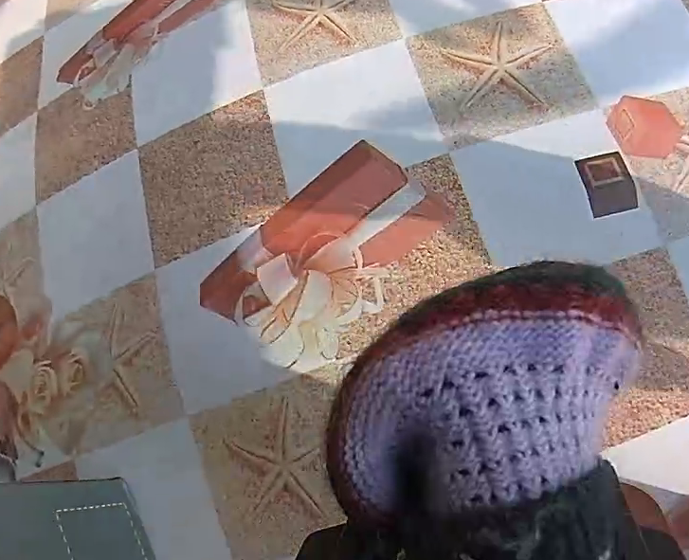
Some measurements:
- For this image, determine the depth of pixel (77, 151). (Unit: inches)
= 10.7
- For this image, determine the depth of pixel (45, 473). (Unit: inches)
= 9.3
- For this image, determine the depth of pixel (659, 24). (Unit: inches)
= 8.6
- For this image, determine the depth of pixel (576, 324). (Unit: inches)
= 3.1
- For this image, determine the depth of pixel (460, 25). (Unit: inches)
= 9.4
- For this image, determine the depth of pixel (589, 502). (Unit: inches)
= 2.9
